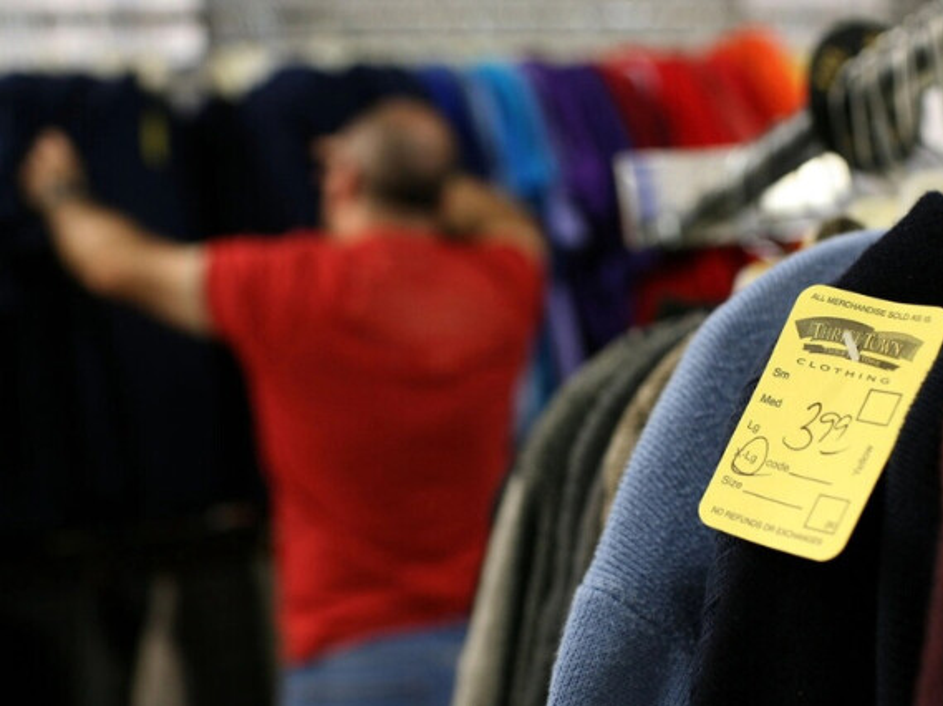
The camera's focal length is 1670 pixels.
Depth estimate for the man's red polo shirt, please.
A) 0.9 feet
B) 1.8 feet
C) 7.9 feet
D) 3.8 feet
C
